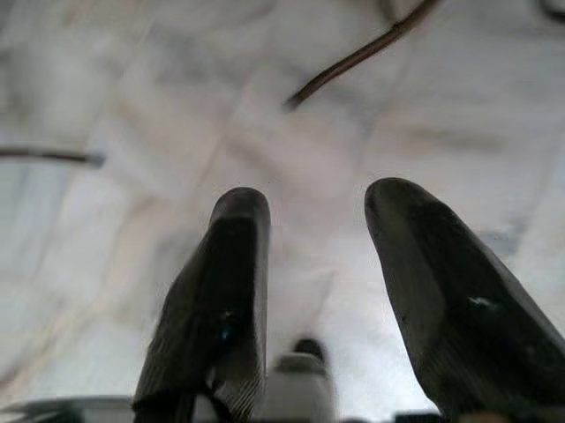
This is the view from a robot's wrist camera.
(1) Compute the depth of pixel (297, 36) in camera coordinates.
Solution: 0.824 m.
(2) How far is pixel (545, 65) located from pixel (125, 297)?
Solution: 1.049 m.
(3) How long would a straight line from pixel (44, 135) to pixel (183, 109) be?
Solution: 0.328 m.
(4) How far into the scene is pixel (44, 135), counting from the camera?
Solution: 0.815 m.
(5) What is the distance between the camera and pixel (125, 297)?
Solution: 0.711 m.
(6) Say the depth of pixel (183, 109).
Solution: 0.806 m.
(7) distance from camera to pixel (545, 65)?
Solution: 0.814 m.
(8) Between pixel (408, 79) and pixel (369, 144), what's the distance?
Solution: 0.189 m.
